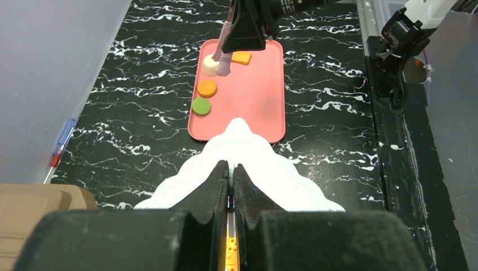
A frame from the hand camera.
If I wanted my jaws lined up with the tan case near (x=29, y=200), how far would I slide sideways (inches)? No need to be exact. Roughly 10 inches left.
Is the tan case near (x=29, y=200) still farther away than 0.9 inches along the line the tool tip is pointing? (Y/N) Y
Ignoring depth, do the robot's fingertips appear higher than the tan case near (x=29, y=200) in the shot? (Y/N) Y.
